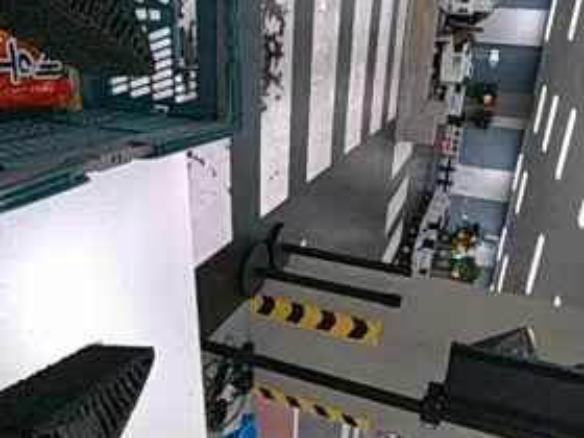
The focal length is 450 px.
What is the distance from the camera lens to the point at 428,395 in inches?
64.98

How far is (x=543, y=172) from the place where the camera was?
9.100m

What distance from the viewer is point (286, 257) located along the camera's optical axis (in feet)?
10.352

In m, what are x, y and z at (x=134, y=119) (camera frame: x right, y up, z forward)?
(-0.140, 0.089, 0.415)

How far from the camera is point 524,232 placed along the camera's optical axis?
9871mm

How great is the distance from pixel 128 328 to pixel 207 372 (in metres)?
1.959

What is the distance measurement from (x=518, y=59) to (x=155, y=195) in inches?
573.99

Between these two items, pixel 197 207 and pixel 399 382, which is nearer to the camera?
pixel 197 207

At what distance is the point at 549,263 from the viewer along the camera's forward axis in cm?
708.6

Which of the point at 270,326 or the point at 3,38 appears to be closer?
the point at 3,38

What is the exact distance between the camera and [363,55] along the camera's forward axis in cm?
414.8

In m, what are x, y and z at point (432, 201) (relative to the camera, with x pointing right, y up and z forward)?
(3.896, 0.489, 12.206)

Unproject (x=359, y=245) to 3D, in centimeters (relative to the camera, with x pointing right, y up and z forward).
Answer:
(84.3, -31.9, 551.8)

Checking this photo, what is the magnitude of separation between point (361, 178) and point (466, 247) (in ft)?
21.937

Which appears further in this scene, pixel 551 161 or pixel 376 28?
pixel 551 161

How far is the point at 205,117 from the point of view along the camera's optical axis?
42.9cm

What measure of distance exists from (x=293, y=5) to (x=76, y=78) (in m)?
2.432

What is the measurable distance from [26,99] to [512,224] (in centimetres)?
1328.5

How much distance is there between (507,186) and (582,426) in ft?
45.208

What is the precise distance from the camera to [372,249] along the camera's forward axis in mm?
6400

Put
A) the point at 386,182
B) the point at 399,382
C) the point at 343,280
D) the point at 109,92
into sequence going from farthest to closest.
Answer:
the point at 386,182 > the point at 343,280 > the point at 399,382 > the point at 109,92

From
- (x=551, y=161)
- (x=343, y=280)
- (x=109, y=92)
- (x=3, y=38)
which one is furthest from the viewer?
(x=551, y=161)

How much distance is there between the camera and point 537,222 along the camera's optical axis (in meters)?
8.701
